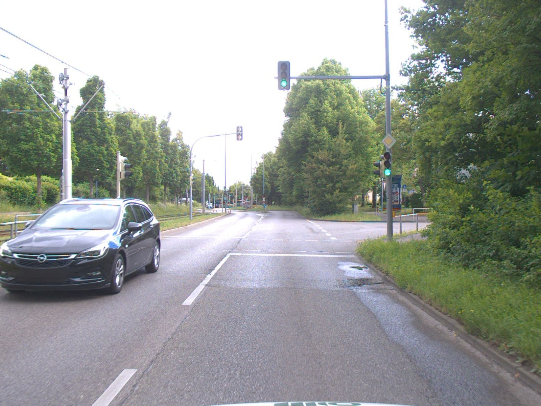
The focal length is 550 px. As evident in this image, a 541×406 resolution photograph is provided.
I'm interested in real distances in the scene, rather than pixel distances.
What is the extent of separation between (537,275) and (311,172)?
50.7 meters

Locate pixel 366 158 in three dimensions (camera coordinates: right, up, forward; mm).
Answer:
(10213, 4500, 57729)

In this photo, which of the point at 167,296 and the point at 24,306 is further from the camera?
the point at 167,296

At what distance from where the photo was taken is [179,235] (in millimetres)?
24935

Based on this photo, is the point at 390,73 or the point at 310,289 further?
the point at 390,73

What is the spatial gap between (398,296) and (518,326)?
3.34m

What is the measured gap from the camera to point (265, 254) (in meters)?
15.5

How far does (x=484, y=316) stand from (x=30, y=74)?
35.7 m

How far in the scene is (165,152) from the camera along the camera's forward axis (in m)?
76.1

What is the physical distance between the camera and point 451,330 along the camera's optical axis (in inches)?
259

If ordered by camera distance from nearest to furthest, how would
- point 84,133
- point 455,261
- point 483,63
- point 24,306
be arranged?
point 24,306, point 455,261, point 483,63, point 84,133

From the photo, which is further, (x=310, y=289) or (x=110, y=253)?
(x=310, y=289)

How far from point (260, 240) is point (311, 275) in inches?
416

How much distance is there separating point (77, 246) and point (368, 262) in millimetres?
7139

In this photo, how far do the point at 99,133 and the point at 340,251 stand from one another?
3384cm

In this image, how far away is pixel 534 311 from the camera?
5.94 m

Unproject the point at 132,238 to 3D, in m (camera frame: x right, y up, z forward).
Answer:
(-2.39, -0.58, 9.53)

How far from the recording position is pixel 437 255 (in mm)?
11219

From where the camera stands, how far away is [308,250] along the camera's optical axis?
17.3 metres

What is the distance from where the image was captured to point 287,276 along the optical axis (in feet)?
36.1

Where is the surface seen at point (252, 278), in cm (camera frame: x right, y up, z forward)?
(-36, -143, 1080)

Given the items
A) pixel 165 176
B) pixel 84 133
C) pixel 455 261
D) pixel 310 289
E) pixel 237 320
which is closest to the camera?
pixel 237 320

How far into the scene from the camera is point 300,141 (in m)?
54.9
